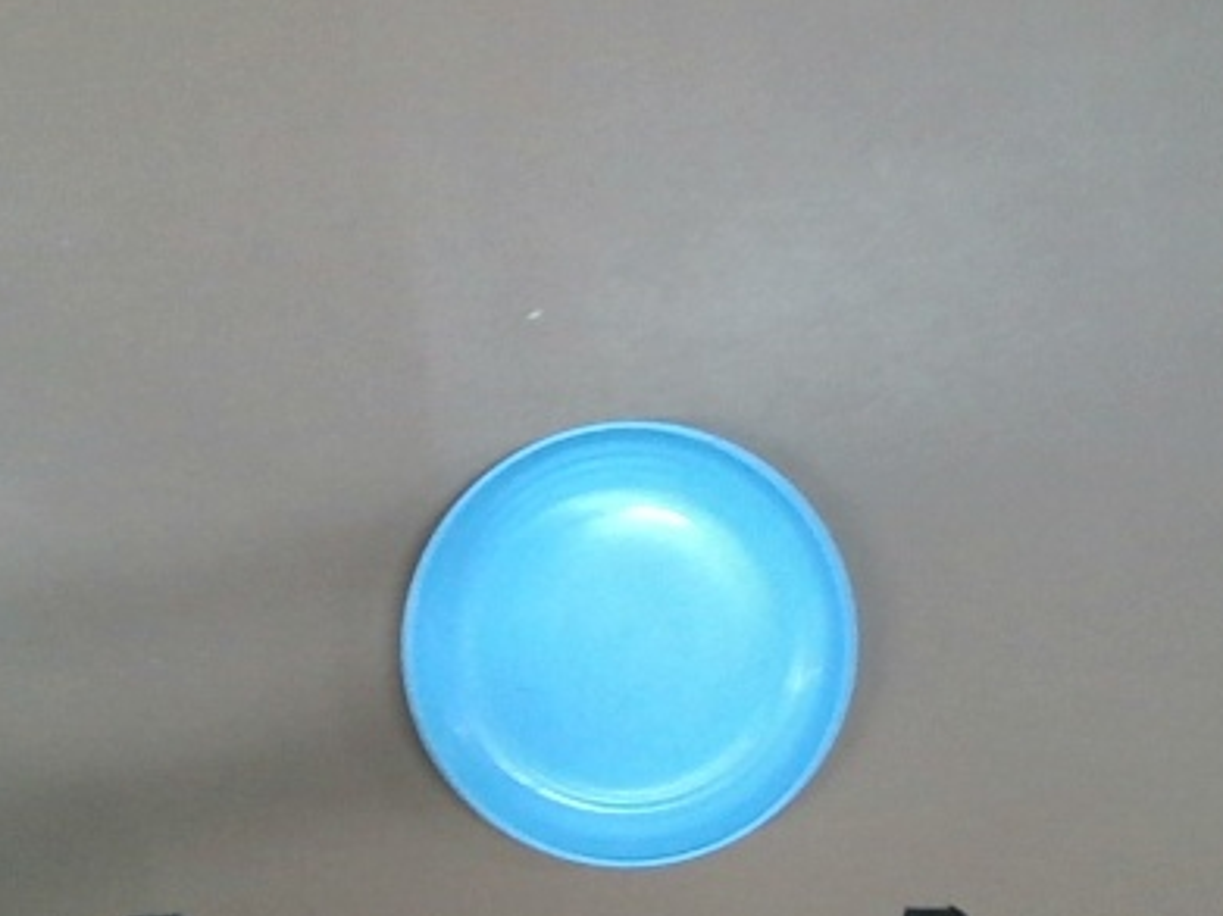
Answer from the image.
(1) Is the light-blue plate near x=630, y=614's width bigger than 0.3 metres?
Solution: No.
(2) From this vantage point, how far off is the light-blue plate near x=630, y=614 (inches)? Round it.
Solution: 22
